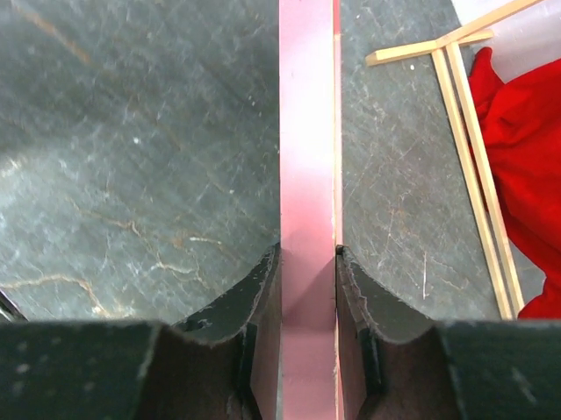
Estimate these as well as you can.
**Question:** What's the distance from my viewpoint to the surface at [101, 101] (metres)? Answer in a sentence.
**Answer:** From the look of it, the surface at [101, 101] is 0.366 m from the camera.

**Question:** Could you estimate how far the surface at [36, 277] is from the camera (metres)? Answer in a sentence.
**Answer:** The surface at [36, 277] has a depth from the camera of 0.340 m.

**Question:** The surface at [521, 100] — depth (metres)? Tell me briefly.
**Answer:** The depth at the surface at [521, 100] is 0.548 m.

